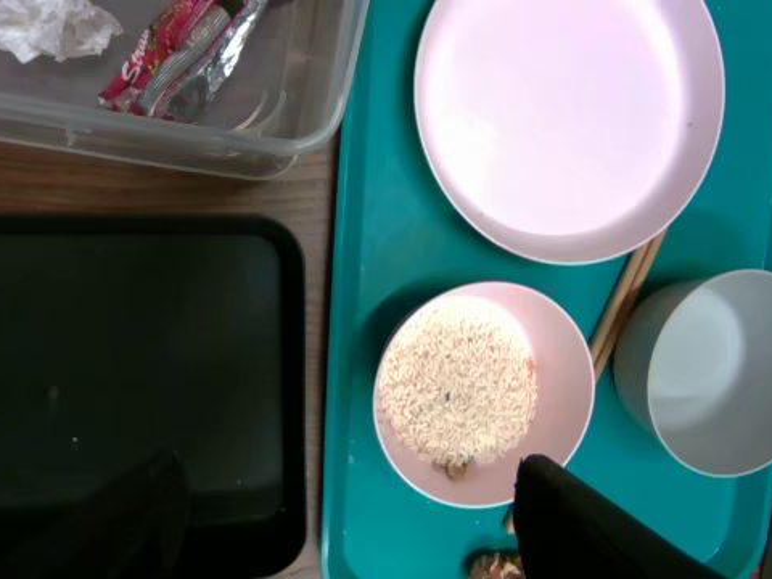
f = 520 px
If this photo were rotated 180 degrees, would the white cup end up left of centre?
Yes.

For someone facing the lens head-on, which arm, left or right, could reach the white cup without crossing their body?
Left.

